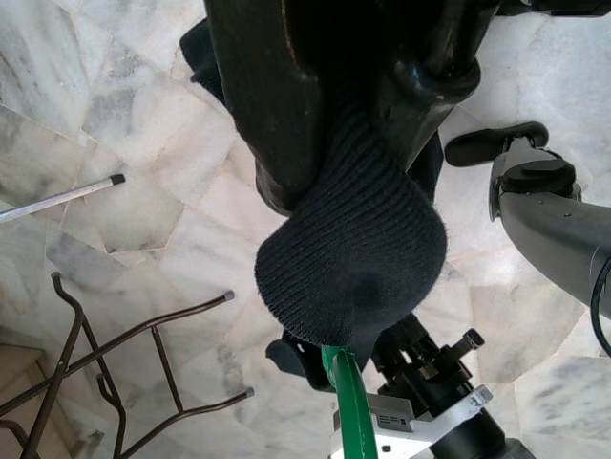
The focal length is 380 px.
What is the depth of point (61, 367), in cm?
86.8
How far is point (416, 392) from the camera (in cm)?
27.1
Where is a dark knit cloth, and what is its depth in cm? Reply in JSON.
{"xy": [355, 258], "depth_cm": 6.9}
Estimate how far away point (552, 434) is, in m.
1.105
